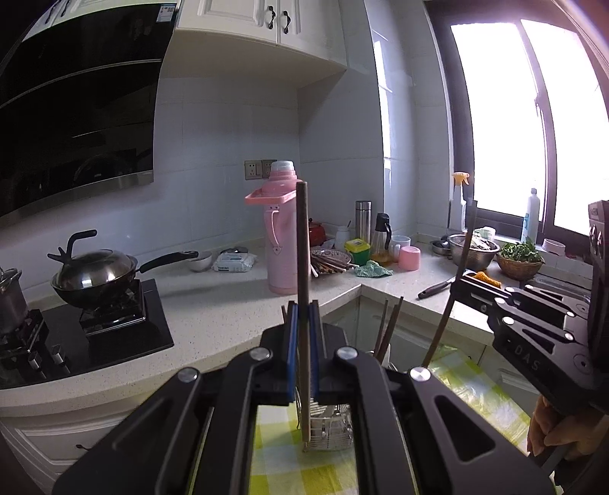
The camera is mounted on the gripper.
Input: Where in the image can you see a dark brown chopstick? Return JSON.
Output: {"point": [303, 267]}
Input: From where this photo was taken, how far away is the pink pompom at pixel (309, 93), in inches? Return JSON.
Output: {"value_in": null}
